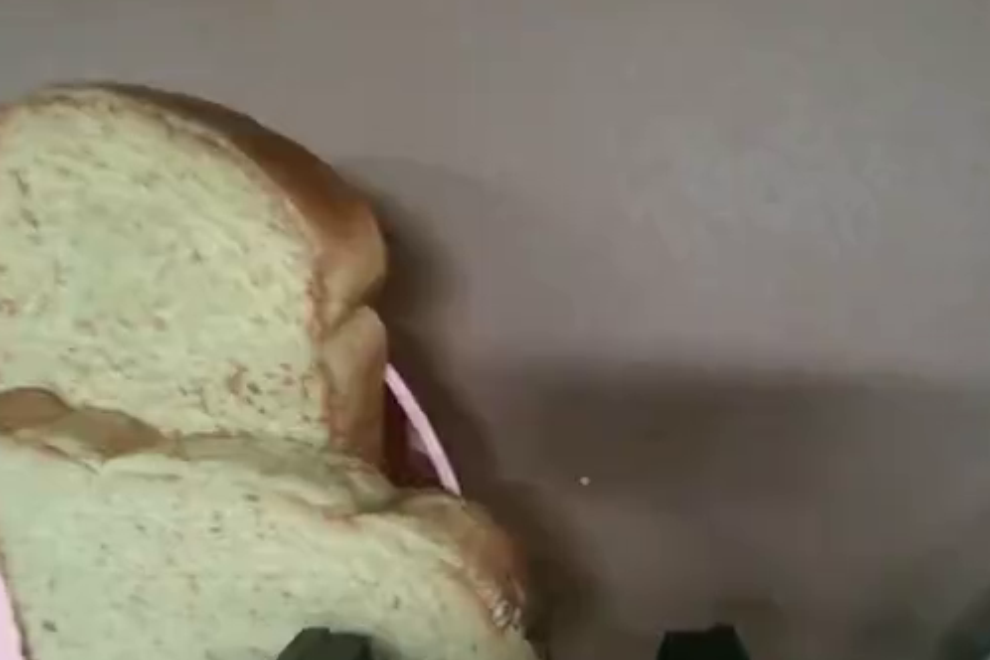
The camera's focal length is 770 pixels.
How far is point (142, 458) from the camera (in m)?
0.165
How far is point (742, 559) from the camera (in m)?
0.195
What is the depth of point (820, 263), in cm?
18.1
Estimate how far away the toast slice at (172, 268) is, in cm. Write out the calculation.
True span ≈ 7.4 cm
Edge pixels: (152, 424), (194, 99)
Span in the image = √((194 - 152)² + (424 - 99)²) = 328 px
Distance = focal length · true span / span in the image = 770 · 7.4 / 328 = 17.4 cm
